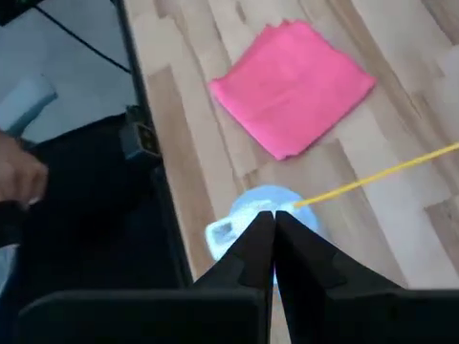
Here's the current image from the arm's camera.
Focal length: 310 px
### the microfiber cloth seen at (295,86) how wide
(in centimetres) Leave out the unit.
15.2

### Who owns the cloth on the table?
I can't tell from the photo who owns the cloth.

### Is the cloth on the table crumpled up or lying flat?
It is lying flat in a rough square.

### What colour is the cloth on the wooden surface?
Bright pink

